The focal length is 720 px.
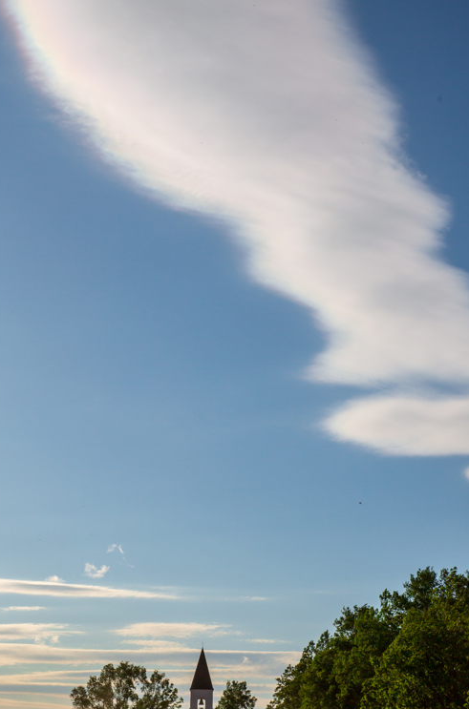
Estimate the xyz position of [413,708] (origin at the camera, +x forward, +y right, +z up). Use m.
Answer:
(38.19, 9.48, -18.91)

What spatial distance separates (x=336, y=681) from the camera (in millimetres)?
63696

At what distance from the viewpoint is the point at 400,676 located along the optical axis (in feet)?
127

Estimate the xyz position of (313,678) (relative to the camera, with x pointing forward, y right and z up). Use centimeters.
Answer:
(6653, 733, -3020)

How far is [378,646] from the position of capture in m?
57.9

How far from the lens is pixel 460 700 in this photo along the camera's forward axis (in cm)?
3870

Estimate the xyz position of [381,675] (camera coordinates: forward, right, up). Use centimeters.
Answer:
(4041, 826, -1812)

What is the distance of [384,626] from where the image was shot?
6013 cm

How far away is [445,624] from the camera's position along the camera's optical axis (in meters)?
42.3

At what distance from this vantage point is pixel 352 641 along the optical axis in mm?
67501

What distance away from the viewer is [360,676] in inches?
2222

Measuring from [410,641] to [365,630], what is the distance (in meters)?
22.2

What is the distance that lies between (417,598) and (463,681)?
42306mm

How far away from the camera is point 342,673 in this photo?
6034 cm
